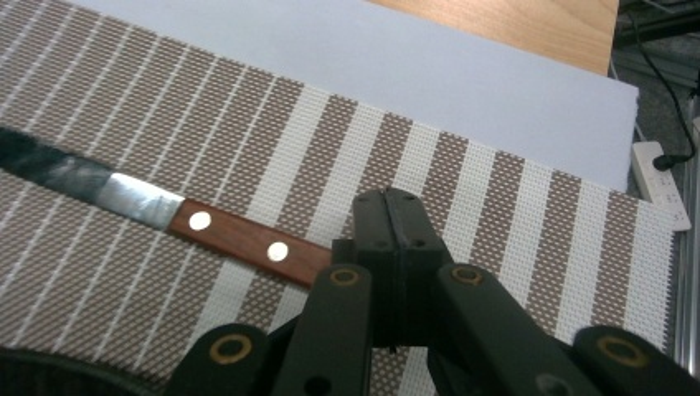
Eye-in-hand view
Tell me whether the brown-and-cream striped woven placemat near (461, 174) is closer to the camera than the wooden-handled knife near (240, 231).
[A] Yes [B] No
B
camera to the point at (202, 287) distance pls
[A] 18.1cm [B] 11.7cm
B
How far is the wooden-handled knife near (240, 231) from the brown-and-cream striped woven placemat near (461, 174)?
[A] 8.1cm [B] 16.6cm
A
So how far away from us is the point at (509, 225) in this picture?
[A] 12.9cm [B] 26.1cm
A
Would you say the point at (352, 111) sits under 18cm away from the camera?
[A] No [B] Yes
B
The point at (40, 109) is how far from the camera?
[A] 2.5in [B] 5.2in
B
